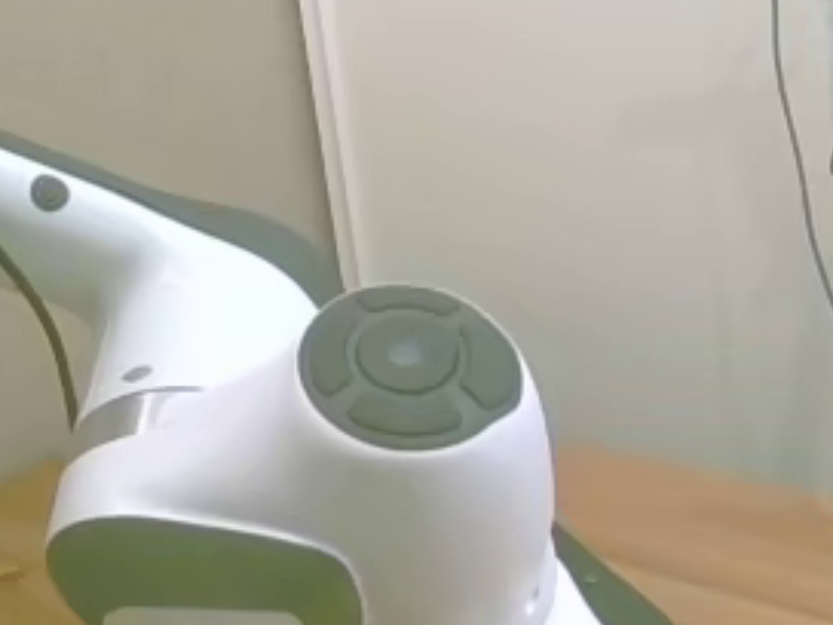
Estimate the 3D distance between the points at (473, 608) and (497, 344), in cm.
9.7
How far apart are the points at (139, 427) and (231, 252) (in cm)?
8.7
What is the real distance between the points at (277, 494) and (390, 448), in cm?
4.6
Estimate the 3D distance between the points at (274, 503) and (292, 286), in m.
0.11
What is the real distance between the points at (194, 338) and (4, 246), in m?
0.08
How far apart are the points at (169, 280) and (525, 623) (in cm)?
18.6
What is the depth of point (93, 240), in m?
0.46
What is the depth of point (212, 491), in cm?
38.9
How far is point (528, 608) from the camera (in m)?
0.44
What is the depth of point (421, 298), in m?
0.40
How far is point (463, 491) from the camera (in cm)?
37.4
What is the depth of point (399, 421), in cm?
36.6
